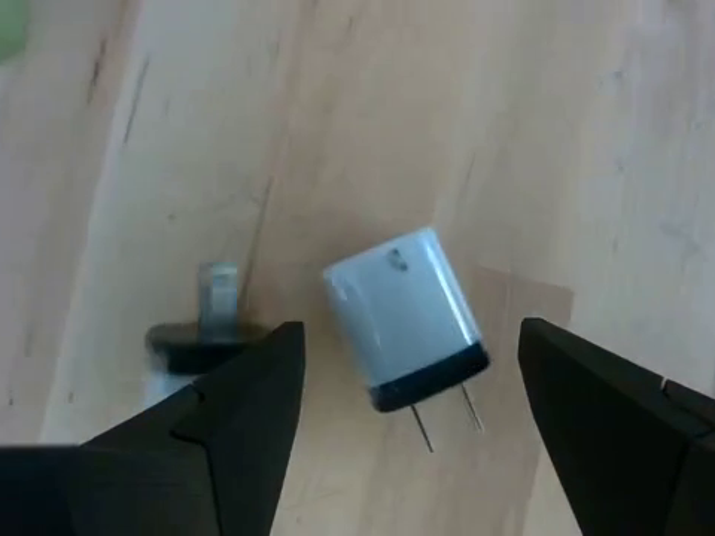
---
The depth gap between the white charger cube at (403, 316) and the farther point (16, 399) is 1.2 inches.
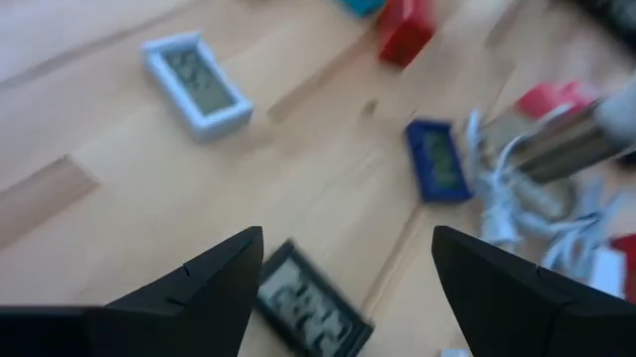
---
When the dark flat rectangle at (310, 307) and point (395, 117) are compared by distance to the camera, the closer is the dark flat rectangle at (310, 307).
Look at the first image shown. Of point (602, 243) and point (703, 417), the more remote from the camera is point (602, 243).
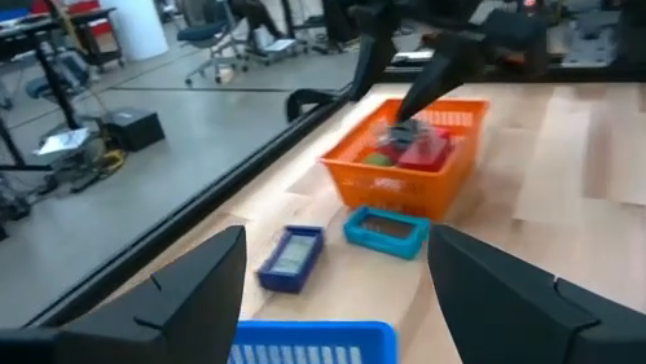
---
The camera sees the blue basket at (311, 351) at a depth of 8.5 inches.
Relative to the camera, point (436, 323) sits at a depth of 10.7 inches.
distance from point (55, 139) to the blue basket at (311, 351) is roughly 141.2 inches
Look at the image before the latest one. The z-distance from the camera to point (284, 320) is 5.9 inches.
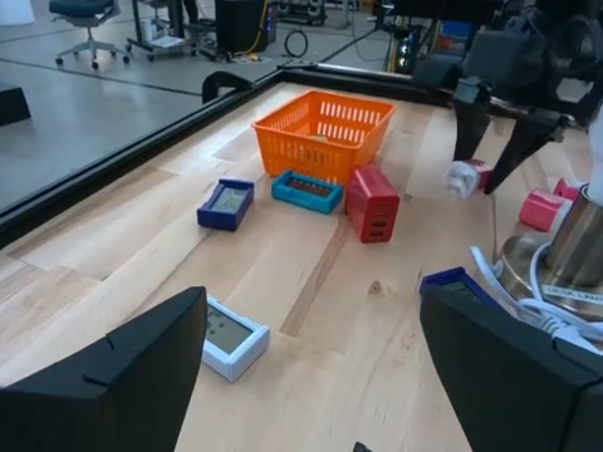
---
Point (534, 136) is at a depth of 14.1 inches.
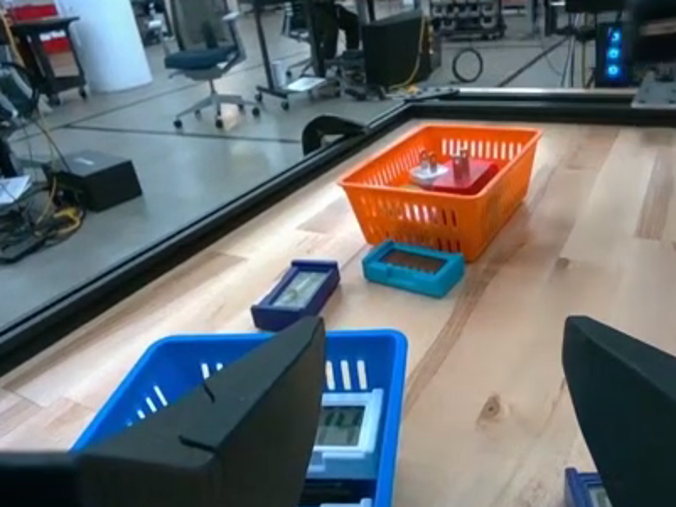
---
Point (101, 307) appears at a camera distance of 15.9 inches.
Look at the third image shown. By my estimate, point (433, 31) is 13.2 inches from the camera.
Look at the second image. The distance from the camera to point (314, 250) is 7.1 inches.
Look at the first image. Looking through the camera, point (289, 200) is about 5.5 inches away.
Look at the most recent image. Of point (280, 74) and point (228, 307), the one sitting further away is point (280, 74).
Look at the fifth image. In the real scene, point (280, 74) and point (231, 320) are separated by 195.3 inches, point to point.
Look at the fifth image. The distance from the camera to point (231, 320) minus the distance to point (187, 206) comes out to -103.0 inches.
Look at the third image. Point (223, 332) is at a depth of 3.3 inches.
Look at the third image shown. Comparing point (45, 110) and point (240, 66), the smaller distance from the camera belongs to point (45, 110).
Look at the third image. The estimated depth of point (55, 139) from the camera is 122.7 inches.
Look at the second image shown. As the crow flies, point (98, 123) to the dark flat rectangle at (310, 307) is 5.7 inches.
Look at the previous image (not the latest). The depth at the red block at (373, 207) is 12.9 inches.
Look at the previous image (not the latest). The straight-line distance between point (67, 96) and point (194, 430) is 144.6 inches.
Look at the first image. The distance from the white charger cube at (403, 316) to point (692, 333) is 3.9 inches.
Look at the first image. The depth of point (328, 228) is 5.5 inches.
